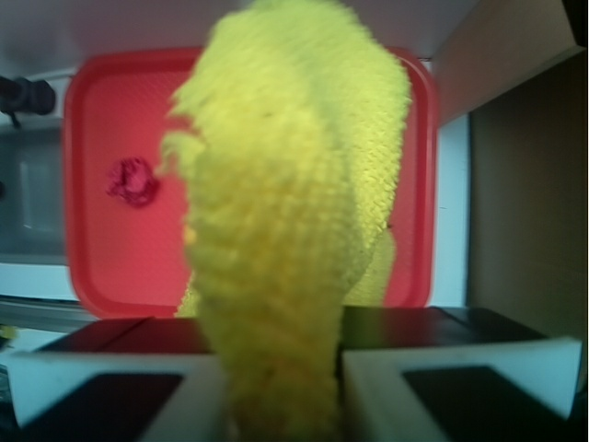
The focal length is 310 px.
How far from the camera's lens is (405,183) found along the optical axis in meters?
0.32

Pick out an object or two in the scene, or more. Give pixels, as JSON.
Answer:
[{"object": "yellow cloth", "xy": [286, 230]}, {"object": "wad", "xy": [131, 180]}, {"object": "red tray", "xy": [101, 267]}]
